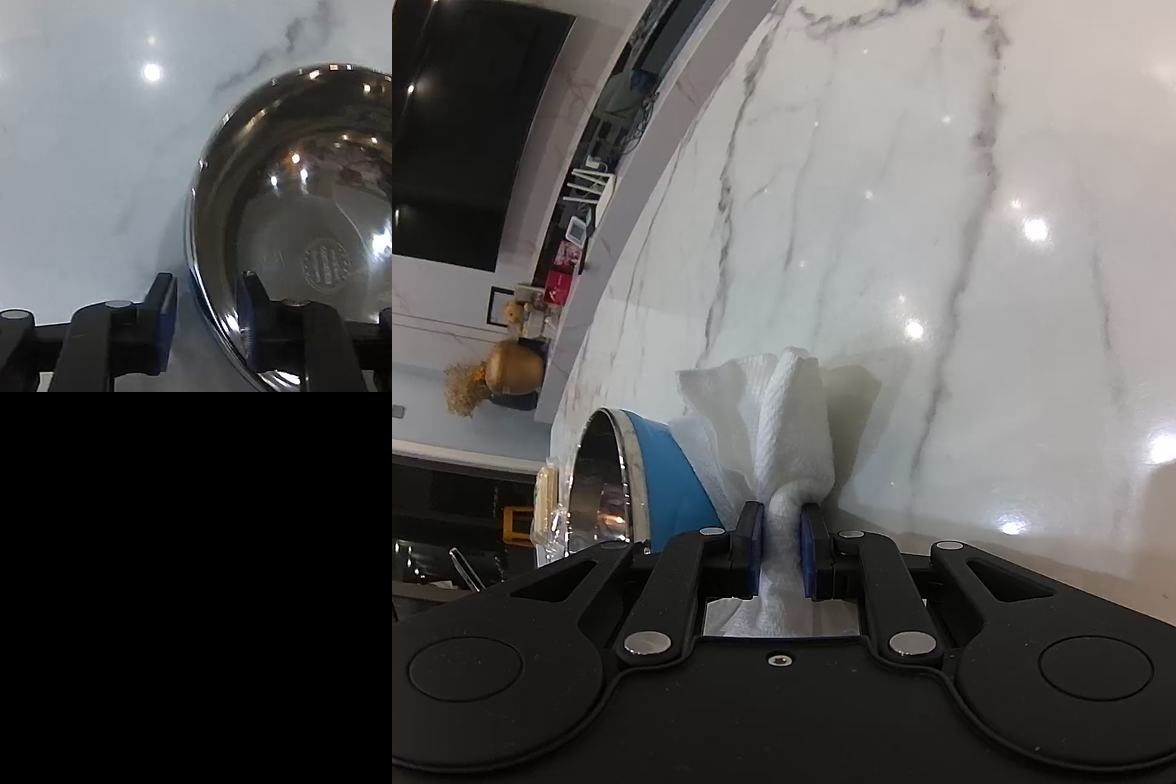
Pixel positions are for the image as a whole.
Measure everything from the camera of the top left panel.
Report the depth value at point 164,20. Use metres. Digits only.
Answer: 0.257
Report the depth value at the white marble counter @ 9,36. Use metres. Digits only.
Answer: 0.238
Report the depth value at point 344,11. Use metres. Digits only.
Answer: 0.283
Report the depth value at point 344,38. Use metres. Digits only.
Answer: 0.274
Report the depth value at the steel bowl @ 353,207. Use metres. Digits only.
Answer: 0.176
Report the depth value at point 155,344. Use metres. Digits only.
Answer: 0.104
